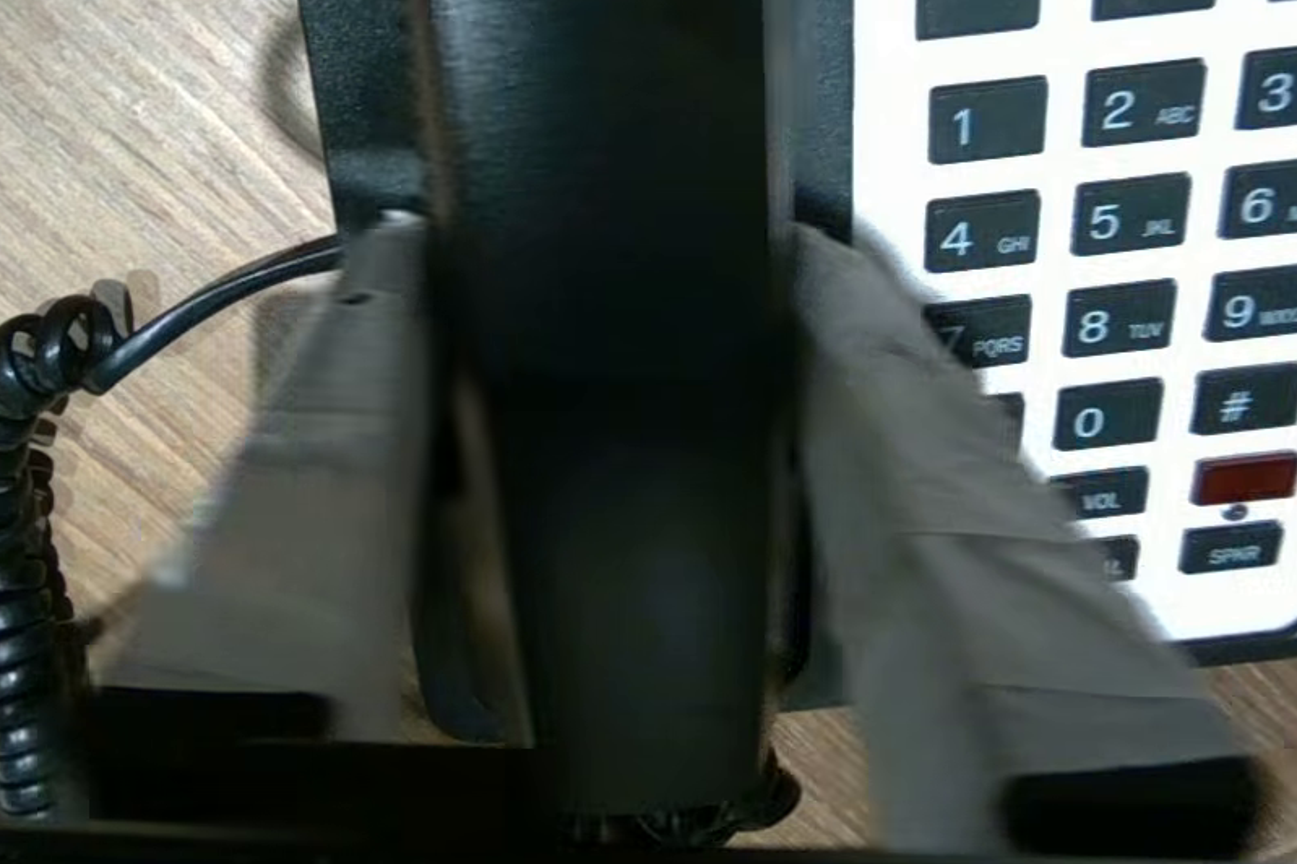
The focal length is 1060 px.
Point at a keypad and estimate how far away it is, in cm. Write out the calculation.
Location: (1128, 210)
Edges: (1075, 220), (1185, 209)
Span in pixels = √((1185 − 1075)² + (220 − 209)²) = 111 px
Physical span ≈ 1.6 cm
Depth = focal length × physical span ÷ span in pixels = 1060 × 1.6 ÷ 111 = 15.3 cm
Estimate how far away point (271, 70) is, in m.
0.19
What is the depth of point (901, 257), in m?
0.16
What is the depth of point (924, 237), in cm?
15.5
